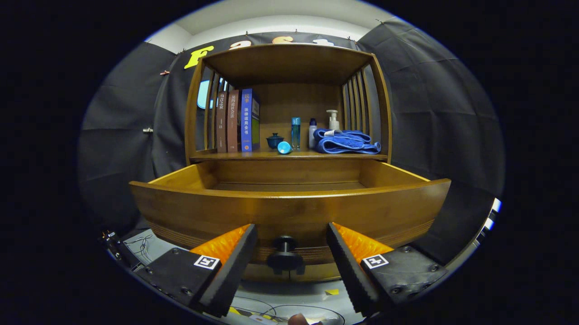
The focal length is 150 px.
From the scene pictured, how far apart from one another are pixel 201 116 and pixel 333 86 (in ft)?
3.086

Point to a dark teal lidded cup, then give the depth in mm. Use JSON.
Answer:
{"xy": [274, 141], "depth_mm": 590}

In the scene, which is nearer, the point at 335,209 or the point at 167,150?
the point at 335,209

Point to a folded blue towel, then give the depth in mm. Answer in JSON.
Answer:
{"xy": [346, 141], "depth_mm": 396}

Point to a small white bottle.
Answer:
[311,130]

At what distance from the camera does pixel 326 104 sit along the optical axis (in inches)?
26.02

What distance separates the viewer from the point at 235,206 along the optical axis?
14.8 cm

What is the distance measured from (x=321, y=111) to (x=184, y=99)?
1106 millimetres

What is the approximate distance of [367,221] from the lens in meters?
0.155

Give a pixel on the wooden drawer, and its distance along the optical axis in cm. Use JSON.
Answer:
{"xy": [289, 212], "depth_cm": 15.0}

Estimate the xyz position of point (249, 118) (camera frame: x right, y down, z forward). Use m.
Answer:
(-0.164, -0.218, 0.511)

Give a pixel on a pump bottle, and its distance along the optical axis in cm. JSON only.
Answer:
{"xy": [333, 119], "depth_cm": 57.7}

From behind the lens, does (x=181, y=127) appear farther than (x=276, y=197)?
Yes

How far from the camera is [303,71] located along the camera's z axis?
471 millimetres

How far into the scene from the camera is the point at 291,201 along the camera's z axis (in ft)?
0.481

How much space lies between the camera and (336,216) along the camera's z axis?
0.498 feet

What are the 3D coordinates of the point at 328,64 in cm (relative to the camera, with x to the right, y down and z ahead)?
(13.0, -43.4, 39.6)

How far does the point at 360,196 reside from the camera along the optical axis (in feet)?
0.482

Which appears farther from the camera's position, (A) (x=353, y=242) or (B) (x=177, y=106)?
(B) (x=177, y=106)

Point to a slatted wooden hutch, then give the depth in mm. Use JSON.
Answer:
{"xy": [289, 63], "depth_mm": 403}

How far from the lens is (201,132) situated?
3.084 feet

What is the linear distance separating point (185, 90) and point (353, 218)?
1.437m

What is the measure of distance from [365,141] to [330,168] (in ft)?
0.489
